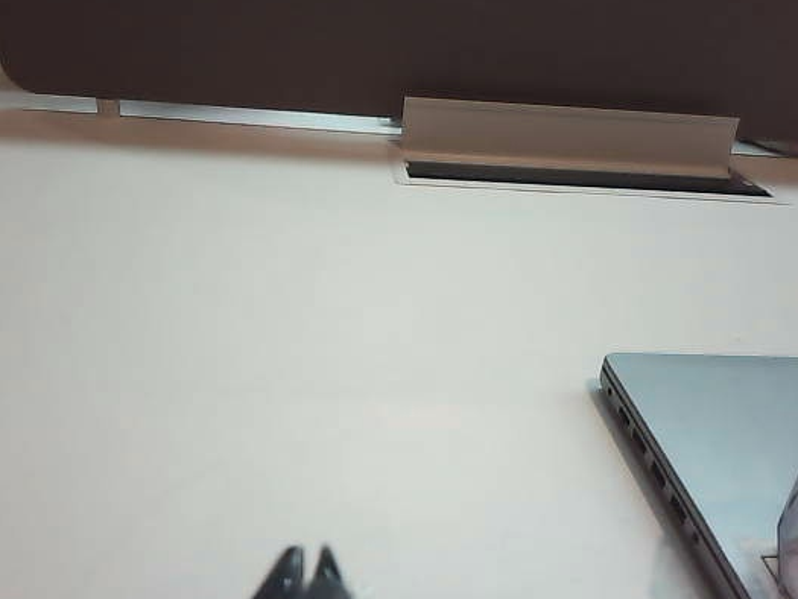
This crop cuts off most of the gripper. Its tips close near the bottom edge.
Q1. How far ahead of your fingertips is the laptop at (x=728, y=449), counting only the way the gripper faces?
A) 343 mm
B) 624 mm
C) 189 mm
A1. C

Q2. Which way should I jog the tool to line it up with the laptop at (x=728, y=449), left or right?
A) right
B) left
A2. A

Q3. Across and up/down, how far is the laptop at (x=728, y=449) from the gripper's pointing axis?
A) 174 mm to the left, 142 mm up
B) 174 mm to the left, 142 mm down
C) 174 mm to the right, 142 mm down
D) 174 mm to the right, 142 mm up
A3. C

